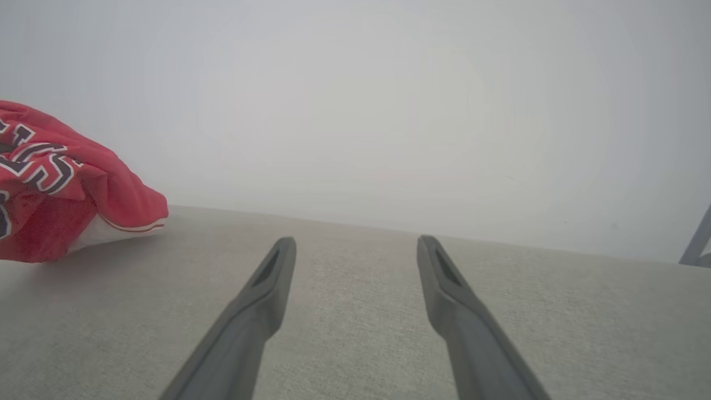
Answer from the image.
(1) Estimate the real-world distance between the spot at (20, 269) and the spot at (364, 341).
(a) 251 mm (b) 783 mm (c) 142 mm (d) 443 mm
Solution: d
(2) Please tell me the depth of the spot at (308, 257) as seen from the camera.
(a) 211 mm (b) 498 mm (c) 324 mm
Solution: c
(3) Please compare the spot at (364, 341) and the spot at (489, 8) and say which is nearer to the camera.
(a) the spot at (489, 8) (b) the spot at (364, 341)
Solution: b
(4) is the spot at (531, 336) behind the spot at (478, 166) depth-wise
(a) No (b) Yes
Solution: a
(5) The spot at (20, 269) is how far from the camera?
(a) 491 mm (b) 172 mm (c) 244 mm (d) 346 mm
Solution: d
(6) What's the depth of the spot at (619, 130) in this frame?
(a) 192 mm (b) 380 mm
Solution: b
